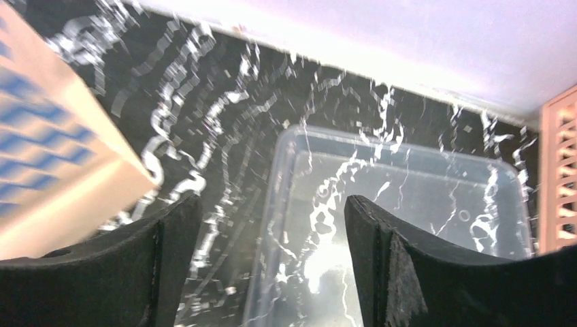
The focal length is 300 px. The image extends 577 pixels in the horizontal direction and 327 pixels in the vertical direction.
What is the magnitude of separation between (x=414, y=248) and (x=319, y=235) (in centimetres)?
19.9

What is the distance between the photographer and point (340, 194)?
28.7cm

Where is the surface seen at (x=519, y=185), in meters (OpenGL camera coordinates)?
(0.240, -0.020, -0.303)

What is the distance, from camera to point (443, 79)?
1.085 ft

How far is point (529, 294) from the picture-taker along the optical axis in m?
0.043

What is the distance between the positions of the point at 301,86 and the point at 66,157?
22.7cm

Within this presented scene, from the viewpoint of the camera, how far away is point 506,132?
327 millimetres

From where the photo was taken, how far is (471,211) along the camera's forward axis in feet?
0.960

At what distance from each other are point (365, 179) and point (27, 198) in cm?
25.8

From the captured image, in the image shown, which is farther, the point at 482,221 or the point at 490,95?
the point at 490,95

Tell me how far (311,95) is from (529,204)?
0.253 meters

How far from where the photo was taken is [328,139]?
0.304m

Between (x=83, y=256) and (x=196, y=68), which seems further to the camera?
(x=196, y=68)

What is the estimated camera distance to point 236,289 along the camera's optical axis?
0.825 feet

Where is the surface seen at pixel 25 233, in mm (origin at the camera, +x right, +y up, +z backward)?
(-170, -43, -188)

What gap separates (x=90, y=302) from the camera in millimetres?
63

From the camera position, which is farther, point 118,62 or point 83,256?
point 118,62
